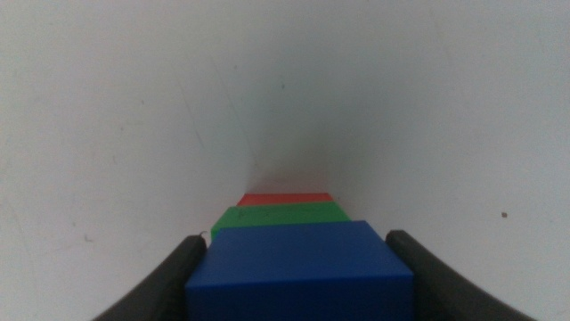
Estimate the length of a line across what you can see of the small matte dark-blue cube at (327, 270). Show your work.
Real size: about 5.3 cm
Edge pixels: (194, 272), (409, 270)
Apparent size = sqrt((409 - 194)^2 + (272 - 270)^2) = 215 px
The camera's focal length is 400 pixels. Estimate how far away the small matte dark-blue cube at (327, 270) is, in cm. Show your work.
Depth = focal length * real size / apparent size = 400 * 5.3 / 215 = 9.9 cm
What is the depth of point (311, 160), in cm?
23.4
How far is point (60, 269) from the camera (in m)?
0.24
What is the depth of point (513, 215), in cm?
23.7
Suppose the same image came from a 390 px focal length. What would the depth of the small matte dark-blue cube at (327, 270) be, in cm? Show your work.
Depth = focal length * real size / apparent size = 390 * 5.3 / 215 = 9.6 cm
